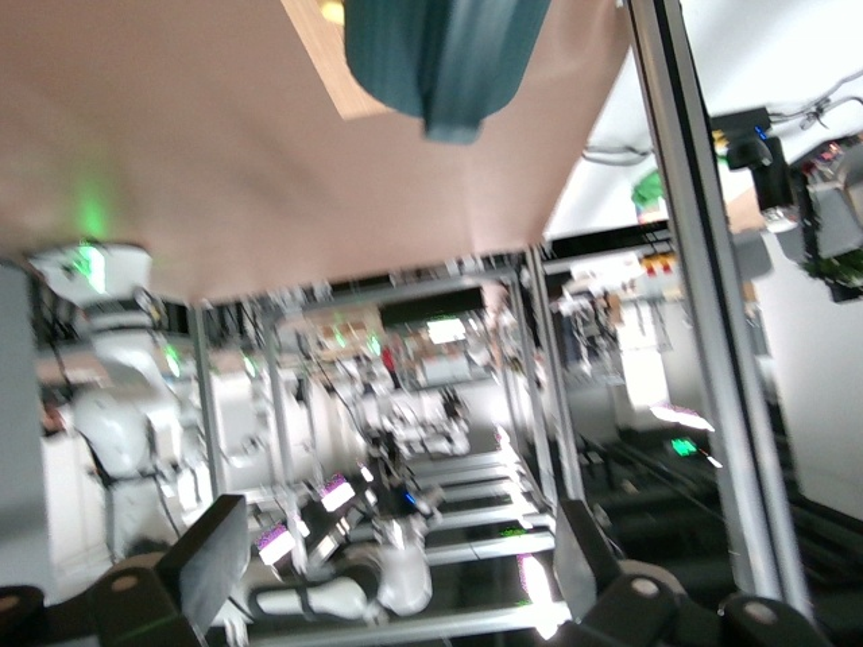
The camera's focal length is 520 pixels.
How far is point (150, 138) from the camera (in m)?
0.699
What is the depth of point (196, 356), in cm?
180.1
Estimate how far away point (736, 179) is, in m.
1.373
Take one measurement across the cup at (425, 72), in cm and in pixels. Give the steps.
Real span ≈ 6.9 cm
Opposite edges: (351, 72), (525, 72)
Span in pixels = 525 − 351 = 174 px
